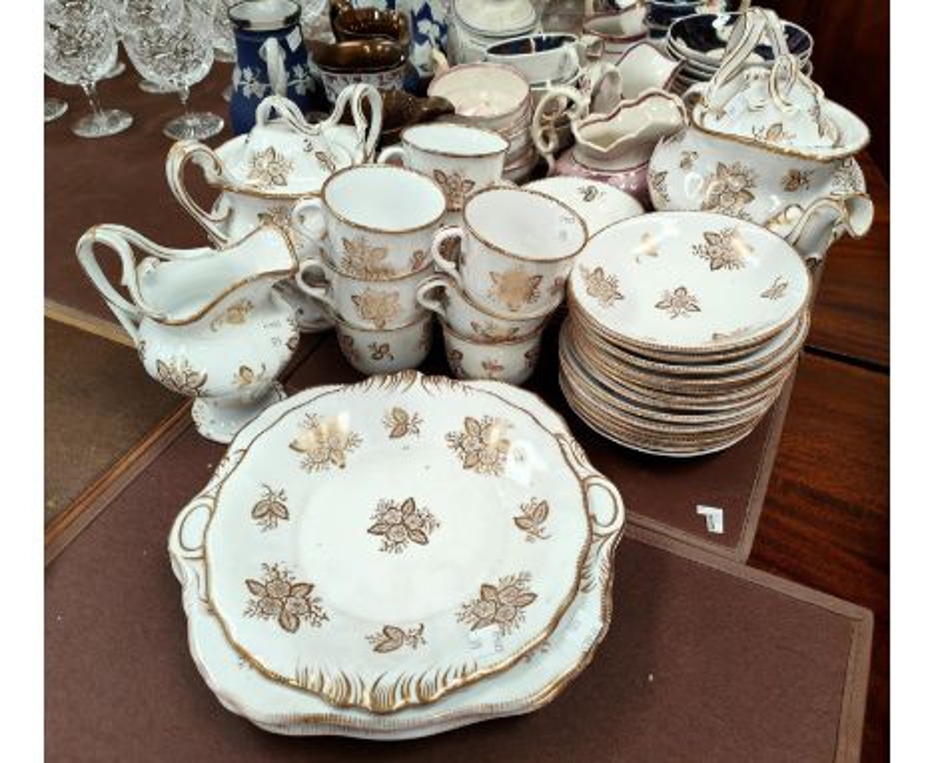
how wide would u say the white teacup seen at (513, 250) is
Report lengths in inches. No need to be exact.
3
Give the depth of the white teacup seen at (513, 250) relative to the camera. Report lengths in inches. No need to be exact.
29
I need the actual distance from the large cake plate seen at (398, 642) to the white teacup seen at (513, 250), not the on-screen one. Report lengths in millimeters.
286
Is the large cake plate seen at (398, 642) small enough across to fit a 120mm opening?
No
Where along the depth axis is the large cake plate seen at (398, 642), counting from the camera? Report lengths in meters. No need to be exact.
0.58
